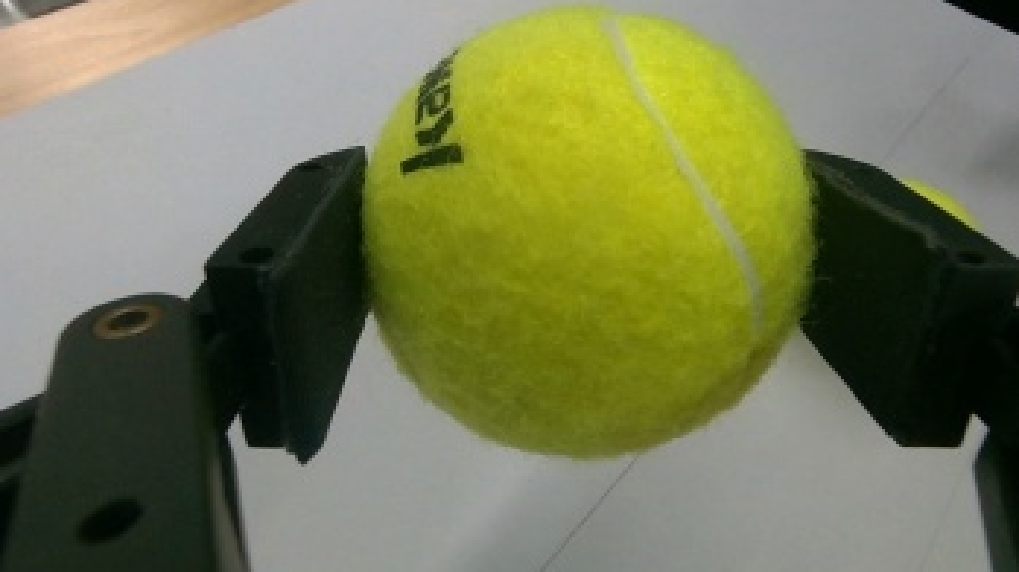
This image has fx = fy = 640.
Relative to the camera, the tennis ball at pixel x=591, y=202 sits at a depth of 7.7 centimeters.
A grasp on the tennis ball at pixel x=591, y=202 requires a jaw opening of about 6.4 centimeters.
